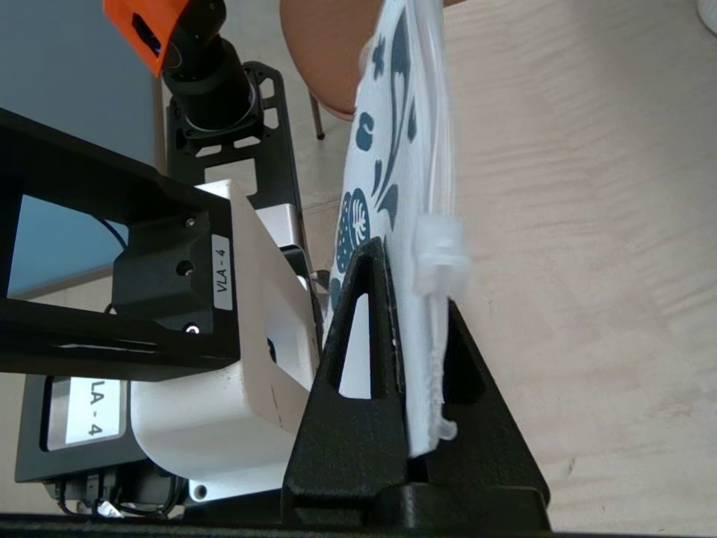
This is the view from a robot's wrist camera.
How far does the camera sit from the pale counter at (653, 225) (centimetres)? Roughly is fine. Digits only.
34
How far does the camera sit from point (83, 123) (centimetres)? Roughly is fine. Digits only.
106
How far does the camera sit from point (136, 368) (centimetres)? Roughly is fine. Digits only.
20
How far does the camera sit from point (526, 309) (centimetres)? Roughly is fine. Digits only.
33
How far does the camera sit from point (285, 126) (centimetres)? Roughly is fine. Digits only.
59
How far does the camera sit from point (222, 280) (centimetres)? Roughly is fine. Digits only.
24
